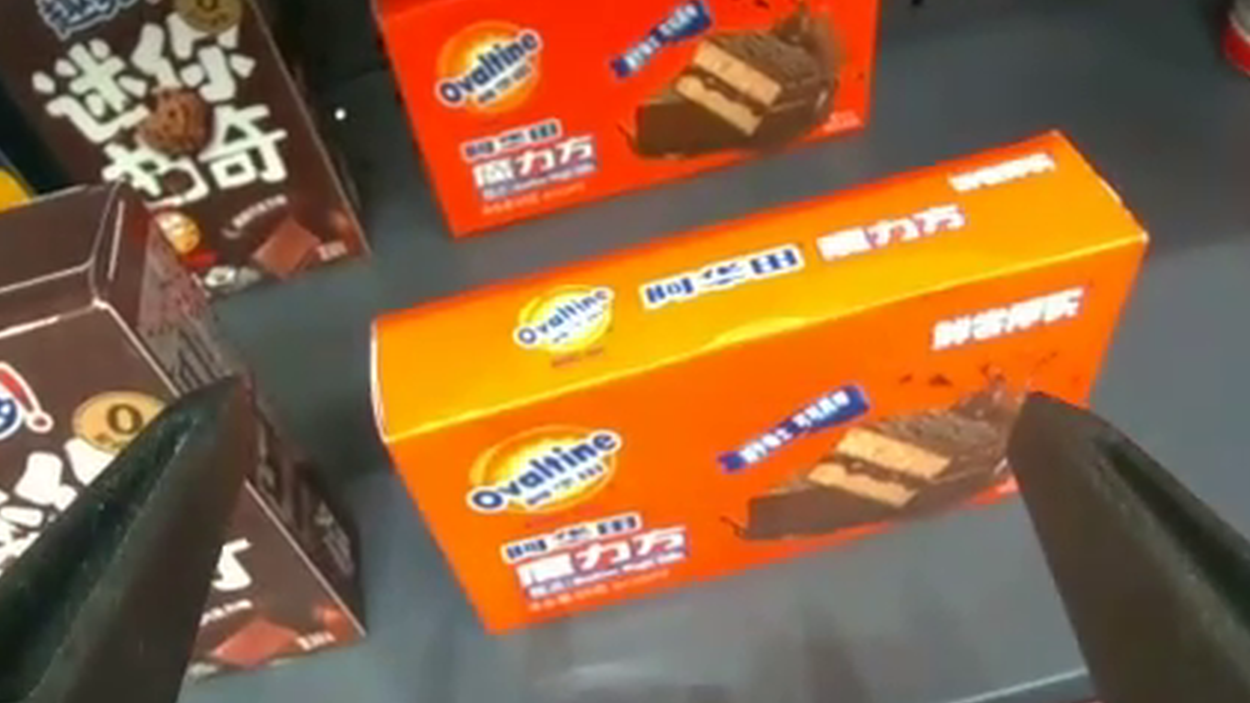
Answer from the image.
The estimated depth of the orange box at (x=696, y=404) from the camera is 0.231 metres.
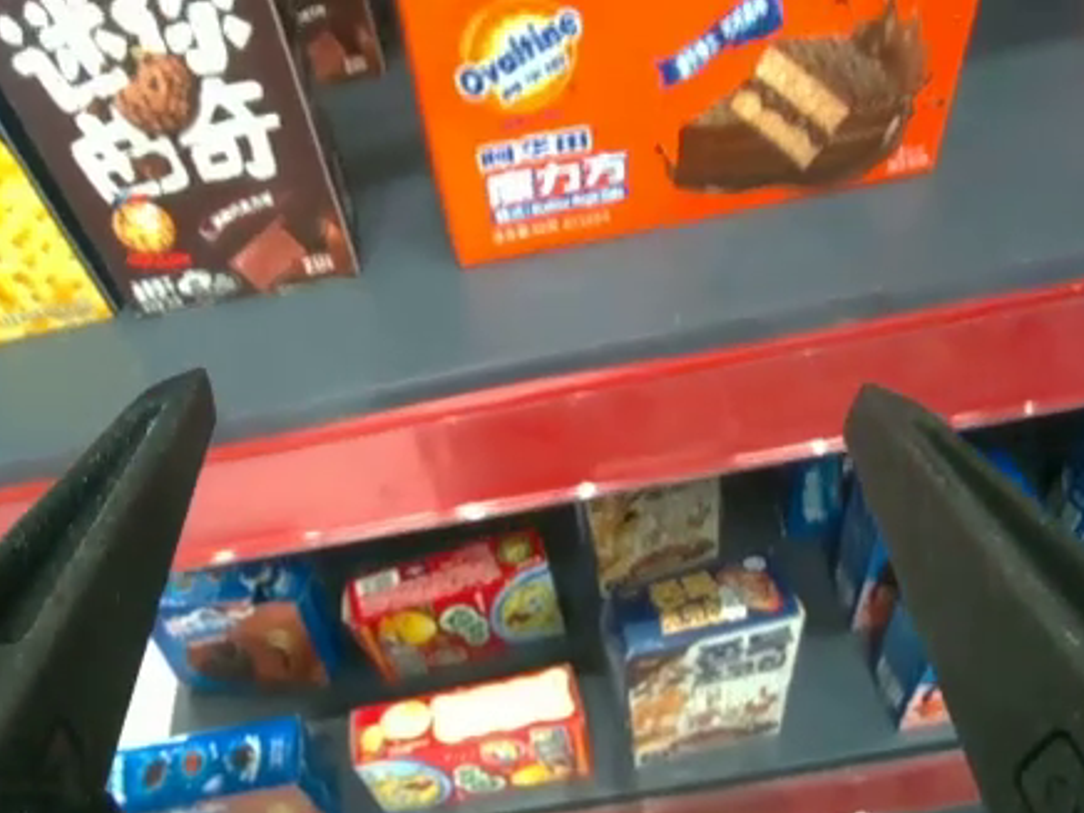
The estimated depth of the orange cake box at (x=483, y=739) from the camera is 0.534 metres.
